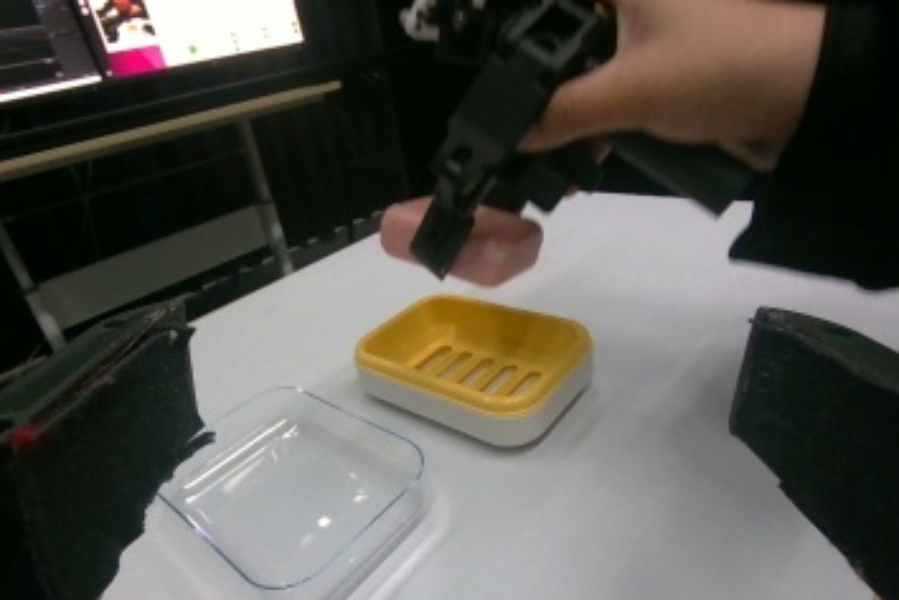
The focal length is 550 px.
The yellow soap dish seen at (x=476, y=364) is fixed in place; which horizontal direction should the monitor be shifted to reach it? Right
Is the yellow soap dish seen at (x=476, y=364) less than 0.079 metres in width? No
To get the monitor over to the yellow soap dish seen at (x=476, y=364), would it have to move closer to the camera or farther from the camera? Closer
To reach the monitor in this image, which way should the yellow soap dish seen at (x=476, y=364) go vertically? Up
